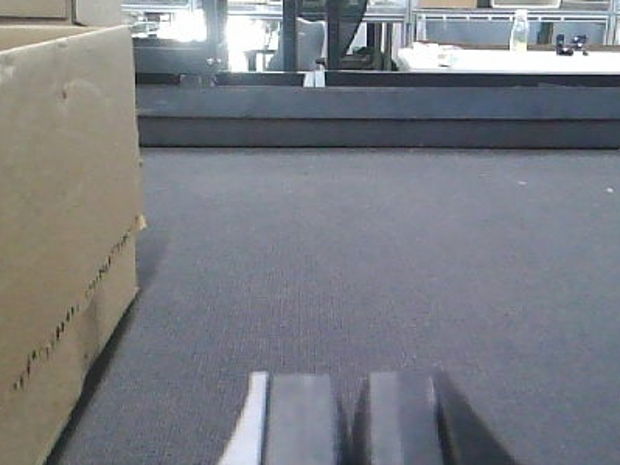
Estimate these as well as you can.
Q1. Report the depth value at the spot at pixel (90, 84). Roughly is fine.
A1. Depth: 43 centimetres.

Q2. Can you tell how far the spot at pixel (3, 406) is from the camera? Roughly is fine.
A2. Somewhere near 32 centimetres.

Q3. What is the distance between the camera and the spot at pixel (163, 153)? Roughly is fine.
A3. About 97 centimetres.

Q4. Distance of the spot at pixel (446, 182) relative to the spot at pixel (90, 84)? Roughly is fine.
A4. Somewhere around 50 centimetres.

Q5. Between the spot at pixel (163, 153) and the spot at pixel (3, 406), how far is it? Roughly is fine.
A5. Somewhere around 67 centimetres.

